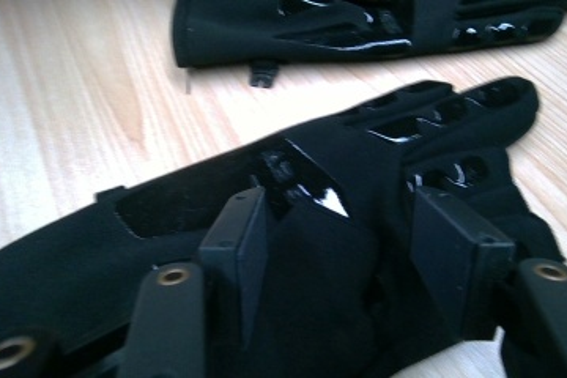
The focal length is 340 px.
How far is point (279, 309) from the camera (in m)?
0.091
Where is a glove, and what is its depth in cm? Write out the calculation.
Pixel: (281, 30)
Opposite edges: (174, 33), (552, 33)
Apparent size = 552 − 174 = 378 px
Actual size ≈ 18.8 cm
Distance from the camera = focal length × actual size ÷ apparent size = 340 × 18.8 ÷ 378 = 16.9 cm
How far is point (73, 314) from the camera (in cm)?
8.7
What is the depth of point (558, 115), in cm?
15.6
